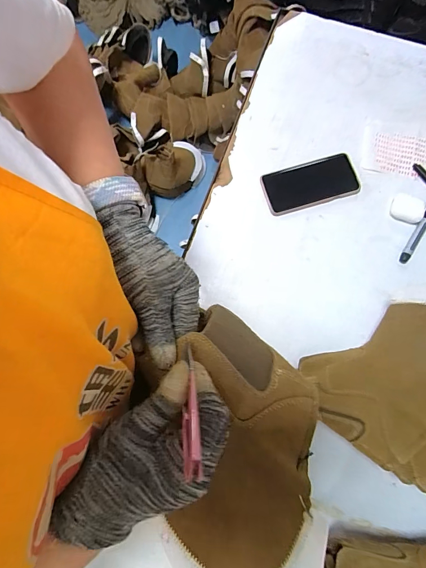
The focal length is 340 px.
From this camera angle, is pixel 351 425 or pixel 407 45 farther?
pixel 407 45

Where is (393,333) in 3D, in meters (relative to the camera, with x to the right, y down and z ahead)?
(0.243, 0.067, 0.457)

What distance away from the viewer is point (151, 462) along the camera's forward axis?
228 millimetres

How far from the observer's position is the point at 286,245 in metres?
0.578

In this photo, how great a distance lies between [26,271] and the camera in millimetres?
167

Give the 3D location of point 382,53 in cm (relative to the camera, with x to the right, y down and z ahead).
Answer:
(33.7, -45.7, 65.6)

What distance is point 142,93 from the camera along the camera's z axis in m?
1.445

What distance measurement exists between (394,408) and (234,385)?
23.7 centimetres

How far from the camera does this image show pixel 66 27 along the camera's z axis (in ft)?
0.752

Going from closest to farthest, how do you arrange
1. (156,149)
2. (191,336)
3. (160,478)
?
(160,478), (191,336), (156,149)

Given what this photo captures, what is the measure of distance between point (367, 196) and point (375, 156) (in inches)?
3.16

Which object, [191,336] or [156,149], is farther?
[156,149]

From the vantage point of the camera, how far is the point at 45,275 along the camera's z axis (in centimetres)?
17.6

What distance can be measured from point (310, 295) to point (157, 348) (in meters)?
0.349

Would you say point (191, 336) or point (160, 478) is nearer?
point (160, 478)

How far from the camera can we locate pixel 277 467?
28.6 cm

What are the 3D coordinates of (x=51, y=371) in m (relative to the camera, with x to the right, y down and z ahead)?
(-0.088, 0.048, 0.187)

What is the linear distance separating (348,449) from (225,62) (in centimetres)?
152.3

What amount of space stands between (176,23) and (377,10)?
41.68 inches

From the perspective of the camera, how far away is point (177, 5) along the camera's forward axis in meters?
1.635

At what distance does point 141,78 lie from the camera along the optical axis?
143.9 centimetres

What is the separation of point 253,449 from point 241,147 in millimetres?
512

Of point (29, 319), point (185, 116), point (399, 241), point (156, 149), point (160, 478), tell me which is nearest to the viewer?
point (29, 319)
